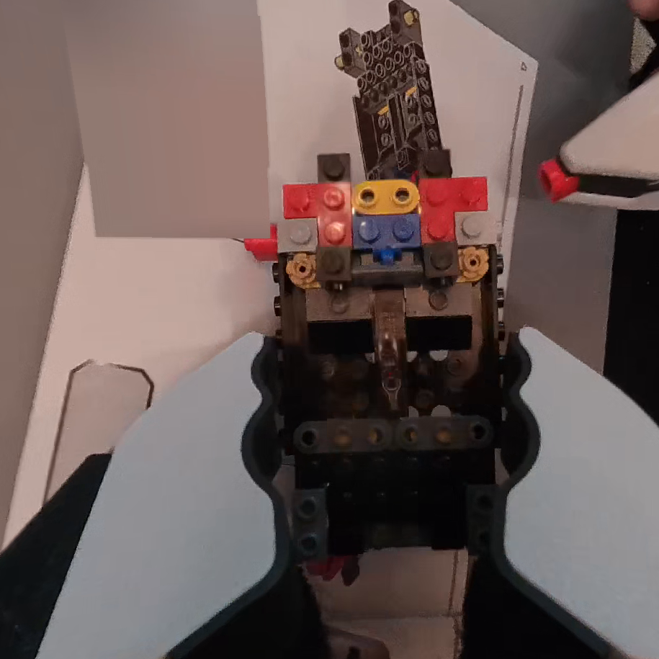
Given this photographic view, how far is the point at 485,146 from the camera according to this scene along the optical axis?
0.638ft

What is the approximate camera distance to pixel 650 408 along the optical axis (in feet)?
0.820

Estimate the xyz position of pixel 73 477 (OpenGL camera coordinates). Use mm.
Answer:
(-38, -23, -91)

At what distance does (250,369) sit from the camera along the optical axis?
0.371ft

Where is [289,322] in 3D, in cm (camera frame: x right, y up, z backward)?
(-0.9, 0.1, -14.4)

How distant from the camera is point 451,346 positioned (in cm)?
14.2

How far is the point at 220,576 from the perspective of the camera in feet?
0.234

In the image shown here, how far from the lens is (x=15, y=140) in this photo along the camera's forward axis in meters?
0.132

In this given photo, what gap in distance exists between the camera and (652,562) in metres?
0.066

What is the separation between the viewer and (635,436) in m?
0.087

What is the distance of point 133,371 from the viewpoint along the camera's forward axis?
0.453 ft

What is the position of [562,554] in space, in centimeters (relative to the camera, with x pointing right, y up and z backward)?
(3.0, -2.9, -6.9)
